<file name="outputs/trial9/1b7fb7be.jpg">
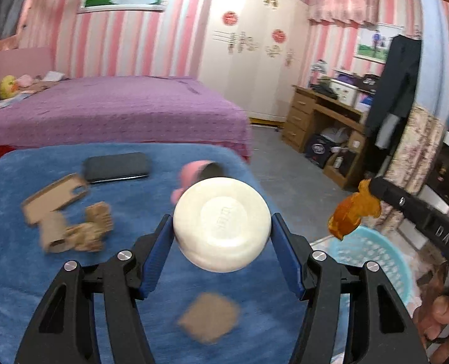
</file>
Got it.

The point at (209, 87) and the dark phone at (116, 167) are 214.6 centimetres apart.
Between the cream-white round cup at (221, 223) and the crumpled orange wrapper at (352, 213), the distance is 13.0 centimetres.
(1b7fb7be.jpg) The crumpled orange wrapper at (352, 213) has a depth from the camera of 15.1 centimetres.
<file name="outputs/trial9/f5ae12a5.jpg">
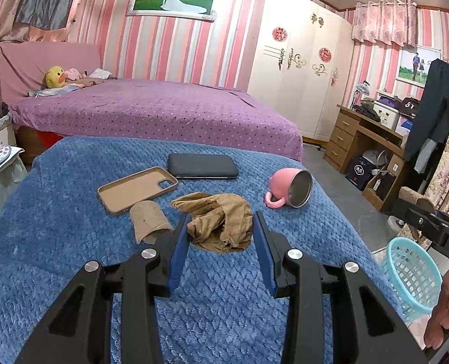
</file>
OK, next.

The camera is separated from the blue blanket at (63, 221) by 21.8 centimetres.
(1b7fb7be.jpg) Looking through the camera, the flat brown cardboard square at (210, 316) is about 18.9 centimetres away.
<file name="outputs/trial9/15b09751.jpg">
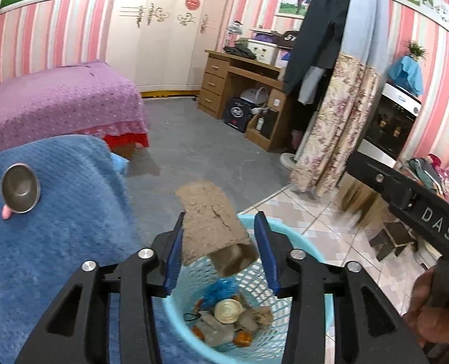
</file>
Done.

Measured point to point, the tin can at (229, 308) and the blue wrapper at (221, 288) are 5.2 centimetres apart.
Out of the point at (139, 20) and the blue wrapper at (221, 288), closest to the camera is the blue wrapper at (221, 288).
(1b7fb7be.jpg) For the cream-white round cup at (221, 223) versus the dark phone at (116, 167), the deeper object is the dark phone.
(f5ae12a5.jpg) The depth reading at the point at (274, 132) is 107.0 centimetres.
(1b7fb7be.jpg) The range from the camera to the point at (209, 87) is 219.2 centimetres.
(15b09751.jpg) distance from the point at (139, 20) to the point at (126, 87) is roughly 149.6 centimetres
